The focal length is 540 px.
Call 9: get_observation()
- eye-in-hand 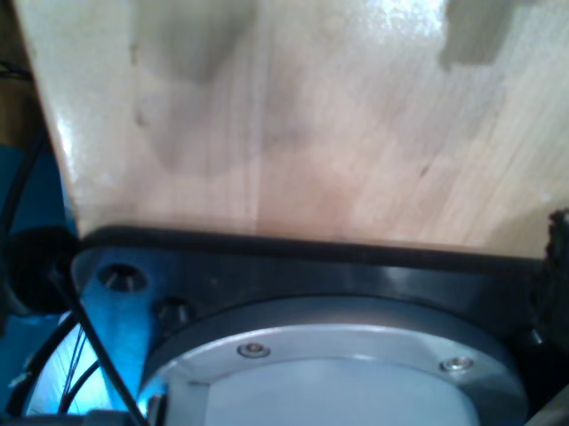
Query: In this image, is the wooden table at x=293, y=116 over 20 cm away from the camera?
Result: no
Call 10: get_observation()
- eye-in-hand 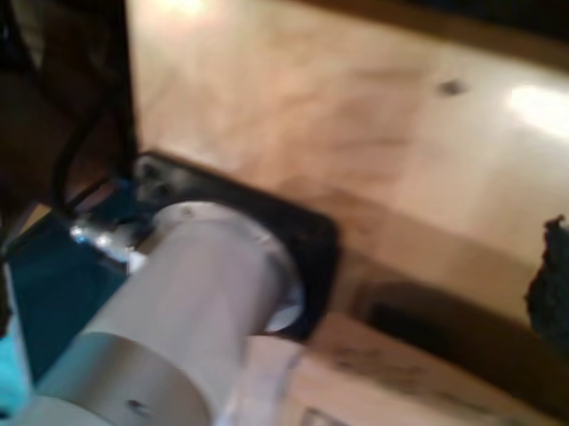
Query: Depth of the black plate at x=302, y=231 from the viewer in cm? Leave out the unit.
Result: 34.2
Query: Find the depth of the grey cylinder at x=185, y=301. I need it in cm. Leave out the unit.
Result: 30.2
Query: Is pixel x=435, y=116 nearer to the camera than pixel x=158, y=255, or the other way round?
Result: pixel x=435, y=116
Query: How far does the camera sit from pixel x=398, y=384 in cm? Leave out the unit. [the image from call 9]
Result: 13.7
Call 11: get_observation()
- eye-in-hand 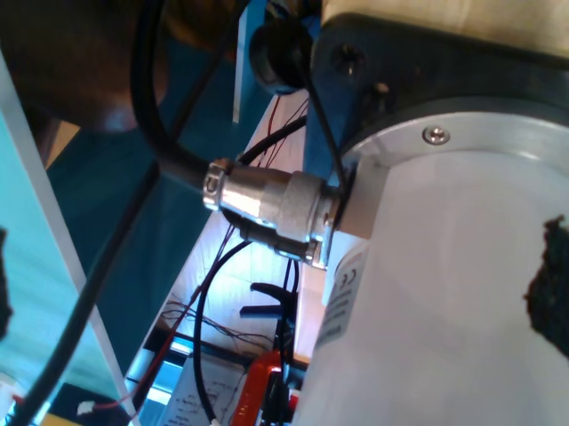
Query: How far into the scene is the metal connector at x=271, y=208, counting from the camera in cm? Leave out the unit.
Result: 19.5
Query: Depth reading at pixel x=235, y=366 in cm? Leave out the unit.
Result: 252.0
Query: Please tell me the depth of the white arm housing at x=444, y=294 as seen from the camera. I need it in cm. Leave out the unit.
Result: 14.3
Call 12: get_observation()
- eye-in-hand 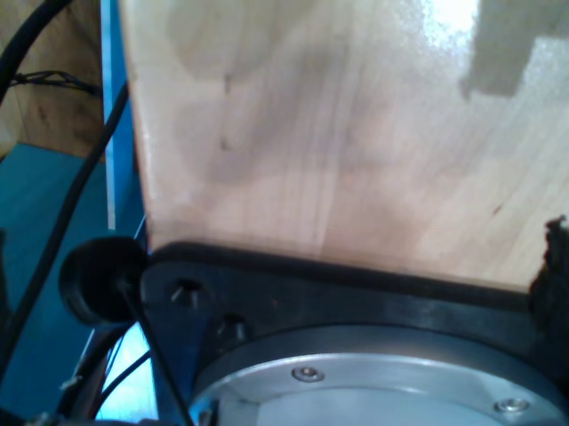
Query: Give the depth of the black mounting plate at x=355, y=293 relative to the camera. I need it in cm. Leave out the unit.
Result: 13.2
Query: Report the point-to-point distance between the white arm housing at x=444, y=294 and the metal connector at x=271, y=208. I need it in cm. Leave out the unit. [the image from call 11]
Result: 7.4
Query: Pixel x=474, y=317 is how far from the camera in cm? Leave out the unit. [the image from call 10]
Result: 33.6
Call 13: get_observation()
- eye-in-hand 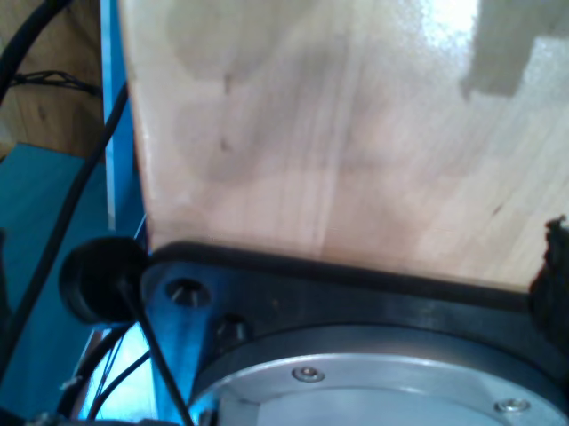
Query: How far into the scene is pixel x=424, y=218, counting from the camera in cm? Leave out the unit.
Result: 11.9
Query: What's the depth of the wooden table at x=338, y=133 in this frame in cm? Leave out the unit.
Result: 10.5
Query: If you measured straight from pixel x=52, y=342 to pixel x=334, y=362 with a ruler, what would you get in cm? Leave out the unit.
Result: 105.5
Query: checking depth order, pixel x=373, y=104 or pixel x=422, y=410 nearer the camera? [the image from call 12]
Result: pixel x=373, y=104
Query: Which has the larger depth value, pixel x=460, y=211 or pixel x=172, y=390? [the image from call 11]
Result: pixel x=172, y=390
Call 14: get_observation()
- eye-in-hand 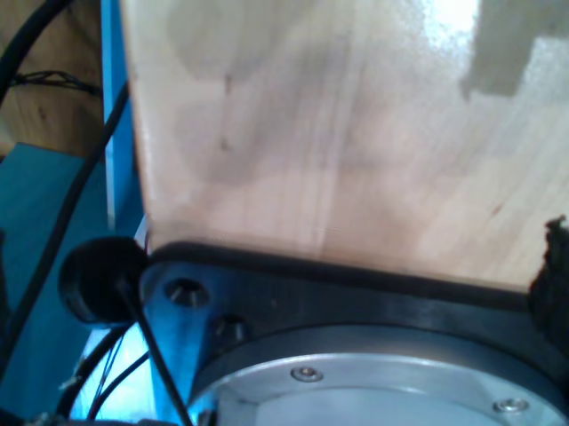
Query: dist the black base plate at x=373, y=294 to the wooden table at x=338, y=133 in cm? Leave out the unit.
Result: 4.5
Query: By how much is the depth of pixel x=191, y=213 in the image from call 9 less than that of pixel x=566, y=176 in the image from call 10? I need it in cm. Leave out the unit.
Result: 13.8
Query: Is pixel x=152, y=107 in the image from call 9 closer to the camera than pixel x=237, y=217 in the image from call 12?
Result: yes
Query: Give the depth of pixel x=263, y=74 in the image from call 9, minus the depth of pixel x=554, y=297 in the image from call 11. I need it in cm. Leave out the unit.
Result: -3.0
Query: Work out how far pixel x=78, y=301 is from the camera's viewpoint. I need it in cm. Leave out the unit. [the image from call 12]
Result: 14.3
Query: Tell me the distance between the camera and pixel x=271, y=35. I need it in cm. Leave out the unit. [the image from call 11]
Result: 18.8
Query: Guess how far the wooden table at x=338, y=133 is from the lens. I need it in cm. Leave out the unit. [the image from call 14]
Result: 10.5
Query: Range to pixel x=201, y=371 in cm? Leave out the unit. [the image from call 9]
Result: 14.8
